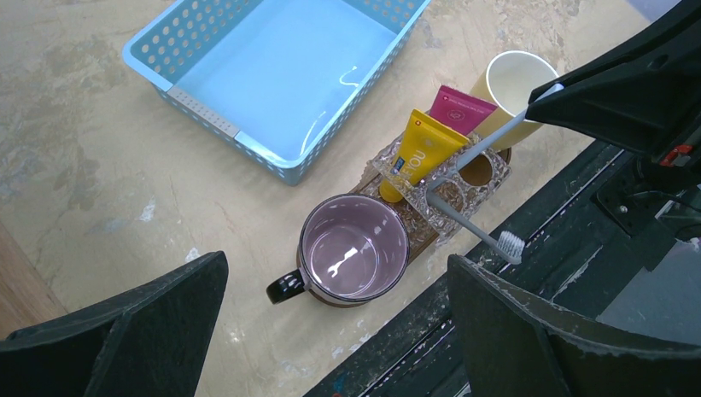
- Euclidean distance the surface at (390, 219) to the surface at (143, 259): 260 millimetres
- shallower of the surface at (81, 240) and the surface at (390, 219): the surface at (390, 219)
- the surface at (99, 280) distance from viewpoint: 367 millimetres
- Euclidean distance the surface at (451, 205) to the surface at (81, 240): 371 millimetres
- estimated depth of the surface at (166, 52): 403 millimetres
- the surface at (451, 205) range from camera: 330 millimetres
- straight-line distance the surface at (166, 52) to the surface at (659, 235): 635 millimetres
